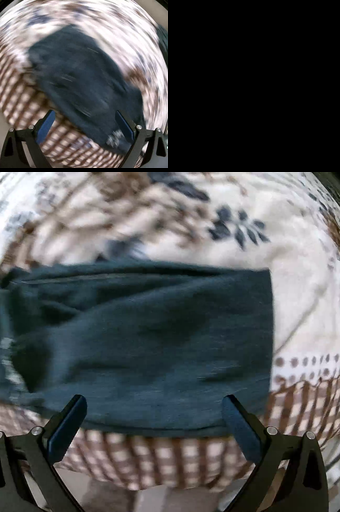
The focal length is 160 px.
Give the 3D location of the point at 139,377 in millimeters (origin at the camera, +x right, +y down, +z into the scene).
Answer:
(-26, 31, 138)

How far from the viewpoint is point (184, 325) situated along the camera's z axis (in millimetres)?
128

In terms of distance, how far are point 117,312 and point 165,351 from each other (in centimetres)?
5.1

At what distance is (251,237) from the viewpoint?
114 mm

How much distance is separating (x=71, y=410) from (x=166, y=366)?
0.084 metres

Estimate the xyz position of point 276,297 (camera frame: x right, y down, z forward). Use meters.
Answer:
(0.101, -0.043, 0.124)

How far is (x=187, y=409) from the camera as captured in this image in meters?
0.141

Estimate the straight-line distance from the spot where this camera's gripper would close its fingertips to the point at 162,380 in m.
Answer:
0.016

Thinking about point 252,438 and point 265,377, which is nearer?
point 252,438

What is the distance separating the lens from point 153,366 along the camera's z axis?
13.5cm

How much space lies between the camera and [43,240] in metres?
0.115

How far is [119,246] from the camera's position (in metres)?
0.121

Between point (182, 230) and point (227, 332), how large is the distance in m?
0.097

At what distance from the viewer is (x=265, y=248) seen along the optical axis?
0.116 metres

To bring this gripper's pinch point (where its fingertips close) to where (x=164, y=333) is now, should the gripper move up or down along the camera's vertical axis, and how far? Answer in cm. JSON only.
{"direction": "up", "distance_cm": 5.0}

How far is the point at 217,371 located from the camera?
5.35 inches

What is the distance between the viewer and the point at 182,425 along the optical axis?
0.143m

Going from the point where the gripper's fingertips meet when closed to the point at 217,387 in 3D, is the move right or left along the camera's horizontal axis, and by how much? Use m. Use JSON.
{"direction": "right", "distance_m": 0.055}

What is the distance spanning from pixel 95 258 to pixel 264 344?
173mm

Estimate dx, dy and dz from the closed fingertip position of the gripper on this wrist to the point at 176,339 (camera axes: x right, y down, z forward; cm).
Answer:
(1.7, -4.5, 0.4)

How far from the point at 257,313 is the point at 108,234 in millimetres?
153

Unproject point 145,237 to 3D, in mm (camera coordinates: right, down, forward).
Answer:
(-19, -92, 119)

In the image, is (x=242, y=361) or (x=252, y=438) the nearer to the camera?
(x=252, y=438)

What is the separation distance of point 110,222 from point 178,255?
3.00 inches
